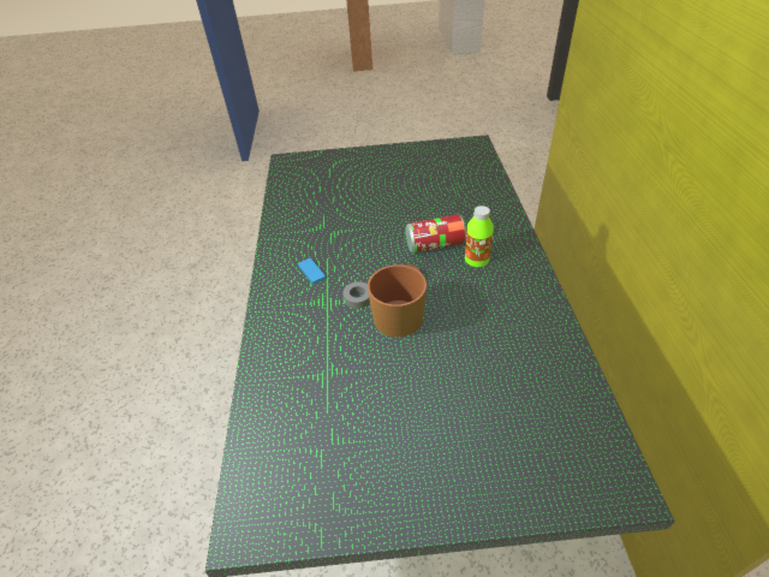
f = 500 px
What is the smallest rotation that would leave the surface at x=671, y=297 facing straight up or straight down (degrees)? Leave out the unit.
90
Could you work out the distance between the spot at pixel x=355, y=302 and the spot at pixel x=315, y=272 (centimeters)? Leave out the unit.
14
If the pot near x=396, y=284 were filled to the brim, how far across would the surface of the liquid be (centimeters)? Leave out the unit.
10
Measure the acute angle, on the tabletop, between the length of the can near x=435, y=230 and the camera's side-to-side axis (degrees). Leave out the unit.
13
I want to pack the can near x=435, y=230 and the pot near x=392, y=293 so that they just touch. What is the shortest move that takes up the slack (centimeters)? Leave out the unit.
12
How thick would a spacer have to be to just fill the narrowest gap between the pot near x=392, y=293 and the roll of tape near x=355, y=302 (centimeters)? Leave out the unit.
2
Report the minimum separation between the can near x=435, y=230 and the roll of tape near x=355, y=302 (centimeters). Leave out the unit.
13
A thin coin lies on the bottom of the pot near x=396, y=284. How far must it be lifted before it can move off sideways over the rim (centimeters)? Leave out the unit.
9
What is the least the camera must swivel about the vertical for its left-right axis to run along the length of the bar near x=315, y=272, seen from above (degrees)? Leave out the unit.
58
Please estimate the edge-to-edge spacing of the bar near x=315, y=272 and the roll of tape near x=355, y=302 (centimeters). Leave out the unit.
6
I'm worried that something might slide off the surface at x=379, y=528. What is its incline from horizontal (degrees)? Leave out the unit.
0
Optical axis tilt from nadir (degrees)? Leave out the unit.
45
